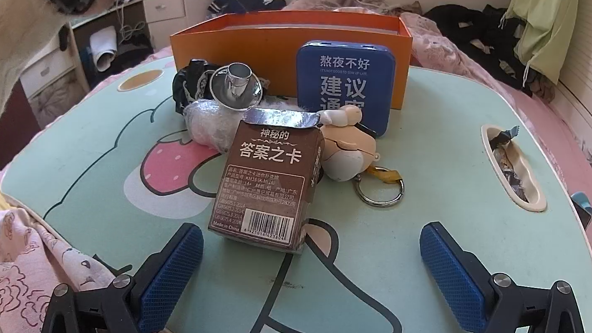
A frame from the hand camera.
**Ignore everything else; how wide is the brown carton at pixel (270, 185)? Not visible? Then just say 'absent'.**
45 millimeters

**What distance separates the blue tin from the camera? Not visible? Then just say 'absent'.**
171 millimeters

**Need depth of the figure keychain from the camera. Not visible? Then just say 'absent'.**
137 millimeters

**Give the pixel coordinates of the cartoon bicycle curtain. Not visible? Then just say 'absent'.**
absent

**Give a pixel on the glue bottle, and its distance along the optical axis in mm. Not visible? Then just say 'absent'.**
absent

